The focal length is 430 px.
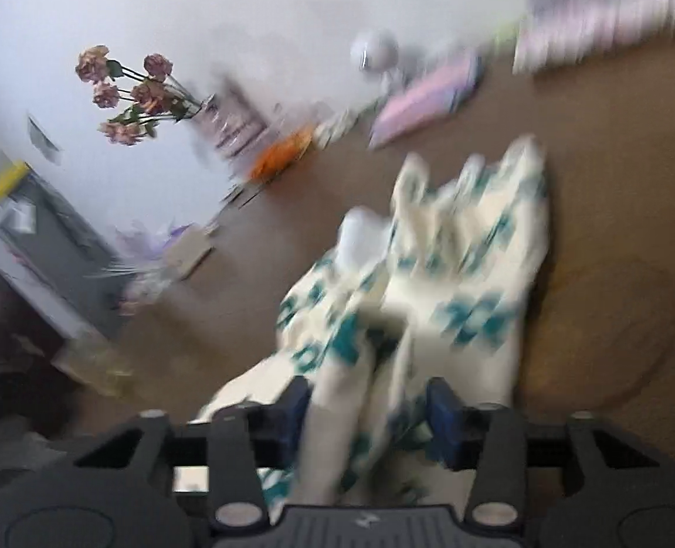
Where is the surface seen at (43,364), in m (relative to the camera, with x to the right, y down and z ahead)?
(-2.732, 0.808, 3.317)

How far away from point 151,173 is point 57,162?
3.653 ft

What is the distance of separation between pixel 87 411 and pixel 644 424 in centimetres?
78.3

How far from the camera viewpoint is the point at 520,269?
18.3 cm

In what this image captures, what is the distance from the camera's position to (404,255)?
0.20 meters

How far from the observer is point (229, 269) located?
0.59 meters

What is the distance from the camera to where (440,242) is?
20.6 cm

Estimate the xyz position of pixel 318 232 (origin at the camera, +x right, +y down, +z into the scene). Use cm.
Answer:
(-1.9, -4.3, 45.0)

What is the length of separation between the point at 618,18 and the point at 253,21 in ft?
2.41

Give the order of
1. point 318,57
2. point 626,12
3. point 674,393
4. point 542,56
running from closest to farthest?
point 674,393
point 626,12
point 542,56
point 318,57

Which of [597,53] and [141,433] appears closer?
[141,433]

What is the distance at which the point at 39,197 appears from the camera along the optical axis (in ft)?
8.49

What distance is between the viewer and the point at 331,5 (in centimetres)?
69.0

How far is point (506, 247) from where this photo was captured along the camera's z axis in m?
0.19

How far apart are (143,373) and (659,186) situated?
22.86 inches

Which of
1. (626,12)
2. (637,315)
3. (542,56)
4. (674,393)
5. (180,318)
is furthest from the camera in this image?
(180,318)

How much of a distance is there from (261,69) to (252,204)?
1.084ft

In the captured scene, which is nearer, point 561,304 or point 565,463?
point 565,463

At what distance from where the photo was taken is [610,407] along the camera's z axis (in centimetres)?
12.2

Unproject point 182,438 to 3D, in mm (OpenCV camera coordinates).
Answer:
(-32, 33, 81)

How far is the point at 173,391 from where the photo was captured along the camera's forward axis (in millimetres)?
411

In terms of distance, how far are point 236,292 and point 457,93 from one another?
0.34 meters
